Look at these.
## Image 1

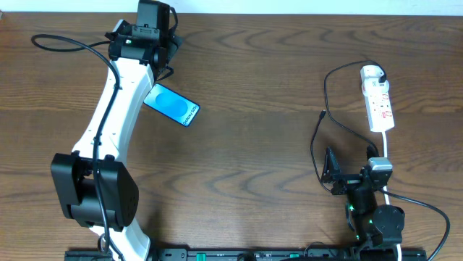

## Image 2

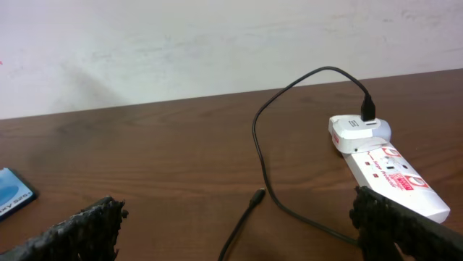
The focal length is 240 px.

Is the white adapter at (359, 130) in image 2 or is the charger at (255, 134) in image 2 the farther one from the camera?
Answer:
charger
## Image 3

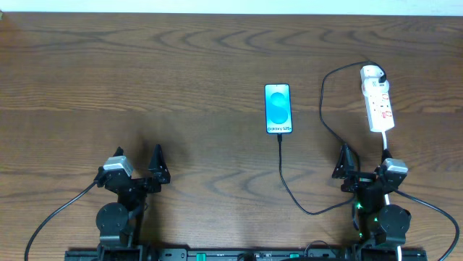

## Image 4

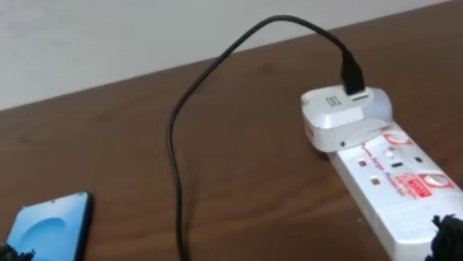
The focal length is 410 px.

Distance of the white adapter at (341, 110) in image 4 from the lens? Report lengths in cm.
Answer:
32.8
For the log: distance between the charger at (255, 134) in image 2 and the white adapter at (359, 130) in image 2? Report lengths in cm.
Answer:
17.9
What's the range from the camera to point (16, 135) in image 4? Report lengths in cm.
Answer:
52.5
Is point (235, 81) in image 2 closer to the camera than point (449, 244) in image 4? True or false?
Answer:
False
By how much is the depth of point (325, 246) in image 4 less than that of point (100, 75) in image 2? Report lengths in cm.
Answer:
32.2
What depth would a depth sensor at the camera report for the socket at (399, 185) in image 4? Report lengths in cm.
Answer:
29.5
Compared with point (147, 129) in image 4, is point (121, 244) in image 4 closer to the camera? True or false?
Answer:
True
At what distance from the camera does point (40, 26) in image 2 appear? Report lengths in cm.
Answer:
56.3
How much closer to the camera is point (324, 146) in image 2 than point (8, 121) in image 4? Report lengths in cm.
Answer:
18.1
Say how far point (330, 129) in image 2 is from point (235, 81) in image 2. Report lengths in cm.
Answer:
29.3
